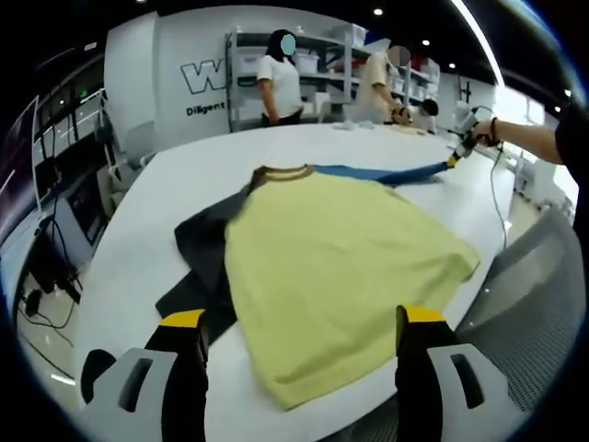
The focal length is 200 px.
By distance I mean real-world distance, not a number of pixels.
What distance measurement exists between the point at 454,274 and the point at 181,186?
1.911 feet

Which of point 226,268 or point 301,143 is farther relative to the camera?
point 301,143

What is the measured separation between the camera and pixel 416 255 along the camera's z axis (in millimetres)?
231

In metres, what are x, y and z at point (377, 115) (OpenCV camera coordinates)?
(0.685, -0.915, 1.429)

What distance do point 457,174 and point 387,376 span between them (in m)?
0.735

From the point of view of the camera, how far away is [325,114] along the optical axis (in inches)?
72.16

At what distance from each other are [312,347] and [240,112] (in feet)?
7.373

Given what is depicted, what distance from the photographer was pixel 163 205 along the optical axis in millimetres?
353

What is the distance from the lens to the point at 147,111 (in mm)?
1451

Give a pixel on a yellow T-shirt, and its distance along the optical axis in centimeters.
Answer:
(332, 267), 22.4 centimeters

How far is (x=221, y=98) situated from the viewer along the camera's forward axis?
2.073m

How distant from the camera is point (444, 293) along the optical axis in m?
0.181

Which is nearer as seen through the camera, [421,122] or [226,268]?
[226,268]

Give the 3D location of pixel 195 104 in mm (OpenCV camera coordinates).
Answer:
(-1341, -1505, 1947)

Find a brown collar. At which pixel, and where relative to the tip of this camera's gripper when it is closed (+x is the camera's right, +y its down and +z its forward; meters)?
[285,173], offset (-0.029, -0.161, 0.325)

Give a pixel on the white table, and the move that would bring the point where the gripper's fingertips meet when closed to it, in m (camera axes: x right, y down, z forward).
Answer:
[138,249], offset (-0.266, -0.003, 0.119)

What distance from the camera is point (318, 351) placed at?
142mm

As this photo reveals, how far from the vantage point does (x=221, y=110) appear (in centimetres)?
216.5

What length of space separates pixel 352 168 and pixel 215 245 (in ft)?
1.257

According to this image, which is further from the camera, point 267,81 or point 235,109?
point 235,109
